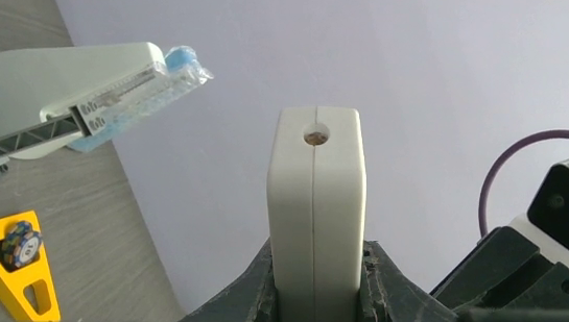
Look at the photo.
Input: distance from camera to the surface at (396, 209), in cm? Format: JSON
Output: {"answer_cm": 83.9}
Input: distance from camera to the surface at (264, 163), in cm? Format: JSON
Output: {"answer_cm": 84.9}
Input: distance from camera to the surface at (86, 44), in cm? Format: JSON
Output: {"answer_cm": 85.8}
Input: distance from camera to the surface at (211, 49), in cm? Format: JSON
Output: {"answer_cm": 83.9}
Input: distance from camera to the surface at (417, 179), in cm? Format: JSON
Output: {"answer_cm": 83.1}
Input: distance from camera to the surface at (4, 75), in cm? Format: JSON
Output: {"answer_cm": 53.0}
